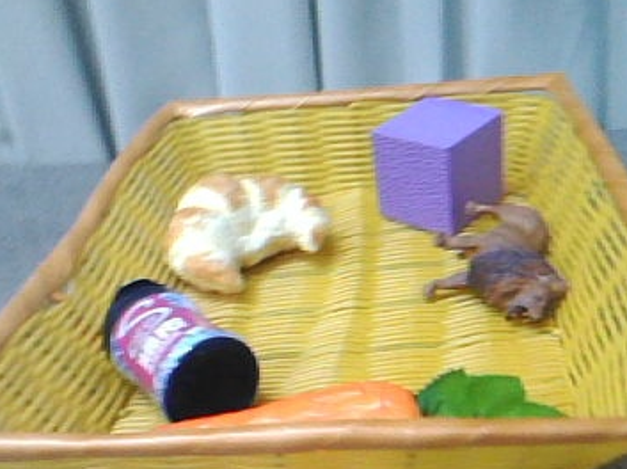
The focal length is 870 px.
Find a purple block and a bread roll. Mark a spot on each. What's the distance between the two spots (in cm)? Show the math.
Purple block: at (437, 162), depth ≈ 51.6 cm
Bread roll: at (238, 228), depth ≈ 51.6 cm
Offset across the image ≈ 12.4 cm
Depth offset = 51.6 - 51.6 = 0.0 cm
Straight-line distance = sqrt(offset across the image^2 + depth offset^2) = sqrt(12.4^2 + 0.0^2) = 12.4 cm
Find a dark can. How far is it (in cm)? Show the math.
Pixel: (182, 350)
Opposite edges: (142, 388), (210, 323)
Apparent size = sqrt((210 - 142)^2 + (388 - 323)^2) = 94 px
Real size ≈ 4.1 cm
Depth = focal length * real size / apparent size = 870 * 4.1 / 94 = 37.9 cm
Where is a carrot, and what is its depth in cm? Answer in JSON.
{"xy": [313, 404], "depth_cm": 34.2}
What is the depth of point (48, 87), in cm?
76.1
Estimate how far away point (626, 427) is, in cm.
28.3
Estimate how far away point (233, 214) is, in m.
0.52
